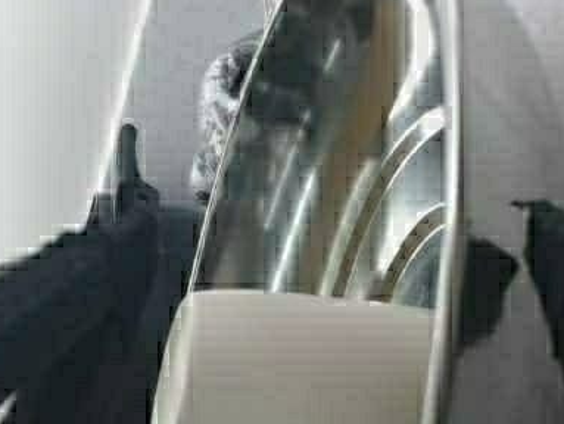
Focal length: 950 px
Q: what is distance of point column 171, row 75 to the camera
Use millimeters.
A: The distance between the lens and point column 171, row 75 is 692 mm.
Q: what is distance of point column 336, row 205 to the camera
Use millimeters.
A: The distance between the lens and point column 336, row 205 is 370 mm.
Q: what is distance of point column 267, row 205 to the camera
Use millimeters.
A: The distance between the lens and point column 267, row 205 is 391 mm.
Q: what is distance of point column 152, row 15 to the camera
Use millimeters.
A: The distance between the lens and point column 152, row 15 is 649 mm.
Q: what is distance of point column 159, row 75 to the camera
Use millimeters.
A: The distance between the lens and point column 159, row 75 is 692 mm.
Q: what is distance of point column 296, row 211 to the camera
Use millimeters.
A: The distance between the lens and point column 296, row 211 is 385 mm.
